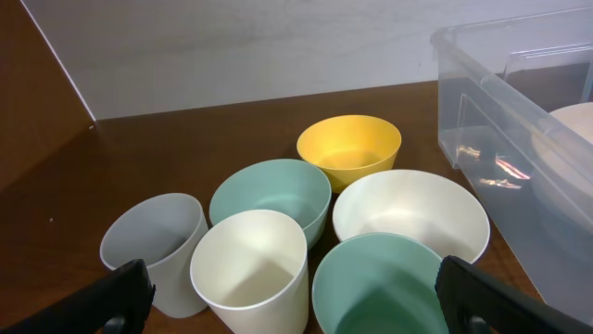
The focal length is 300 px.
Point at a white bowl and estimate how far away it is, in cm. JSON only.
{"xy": [409, 203], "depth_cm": 29.5}
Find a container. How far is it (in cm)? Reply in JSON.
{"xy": [515, 70], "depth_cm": 35.5}
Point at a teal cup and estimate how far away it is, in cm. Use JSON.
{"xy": [375, 298], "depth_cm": 21.4}
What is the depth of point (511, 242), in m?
0.253
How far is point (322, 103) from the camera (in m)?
0.556
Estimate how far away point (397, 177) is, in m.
0.288
